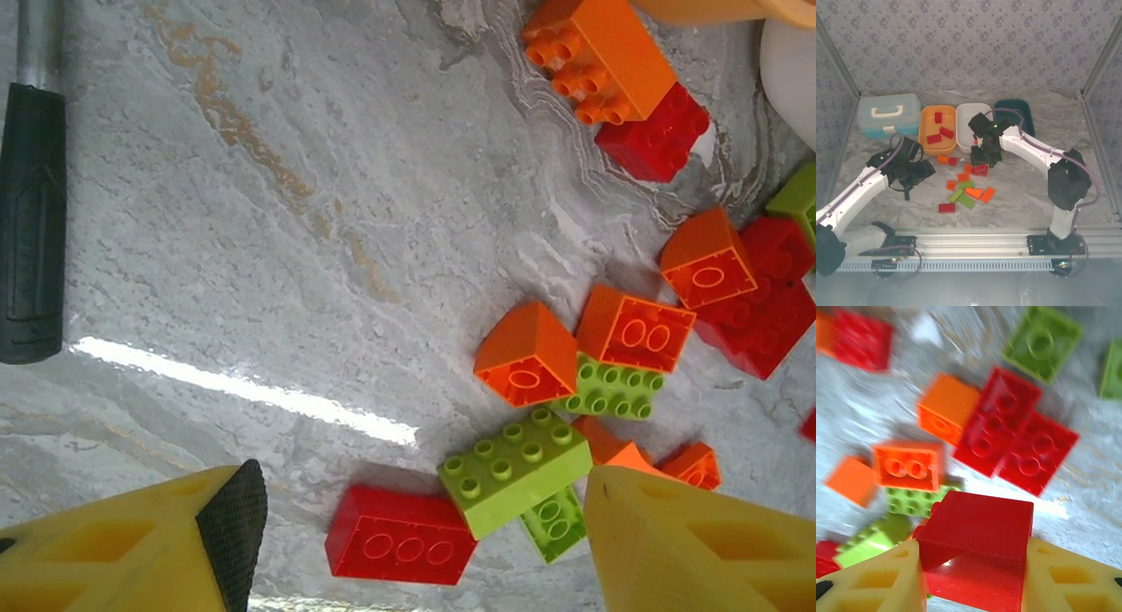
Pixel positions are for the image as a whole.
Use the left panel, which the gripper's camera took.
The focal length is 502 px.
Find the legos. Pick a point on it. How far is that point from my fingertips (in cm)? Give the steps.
Where the fingertips would meet: pixel (420, 495), depth ≈ 9.3 cm
Legos: pixel (531, 467), depth ≈ 21.7 cm
Ahead = object depth - fingertip depth = 21.7 - 9.3 = 12.4 cm
Right of the fingertips ≈ 5.0 cm
Down from the fingertips ≈ 3.5 cm
Total distance = √(ahead² + right² + down²) = √(12.4² + 5.0² + 3.5²) = 13.8 cm
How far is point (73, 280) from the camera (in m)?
0.160
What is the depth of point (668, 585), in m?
0.062
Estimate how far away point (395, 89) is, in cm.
17.7
